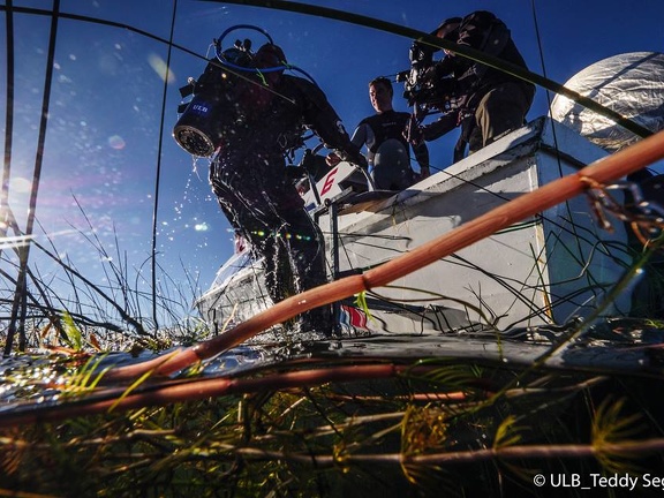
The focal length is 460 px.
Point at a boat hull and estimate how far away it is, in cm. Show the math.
Pixel: (474, 274)
Edge pixels: (197, 302), (619, 223)
Size in pixels = √((619 − 197)² + (302 − 223)²) = 429 px
Real size ≈ 340.0 cm
Distance = focal length × real size / size in pixels = 460 × 340.0 / 429 = 364.6 cm
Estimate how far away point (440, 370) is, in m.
1.47
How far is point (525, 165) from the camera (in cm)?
348.5
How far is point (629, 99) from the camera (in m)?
4.95
